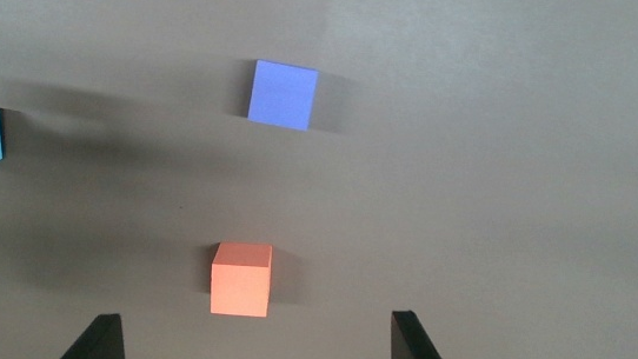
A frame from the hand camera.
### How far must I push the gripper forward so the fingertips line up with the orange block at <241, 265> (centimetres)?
32.2

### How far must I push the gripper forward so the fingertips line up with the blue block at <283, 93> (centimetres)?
29.2

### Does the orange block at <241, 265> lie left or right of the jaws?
left

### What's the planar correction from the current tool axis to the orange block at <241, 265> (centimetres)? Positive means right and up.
(-3.6, -9.8)

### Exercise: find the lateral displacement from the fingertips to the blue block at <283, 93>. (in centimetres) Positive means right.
0.9

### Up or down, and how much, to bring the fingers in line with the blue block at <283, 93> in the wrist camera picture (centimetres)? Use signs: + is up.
8.6

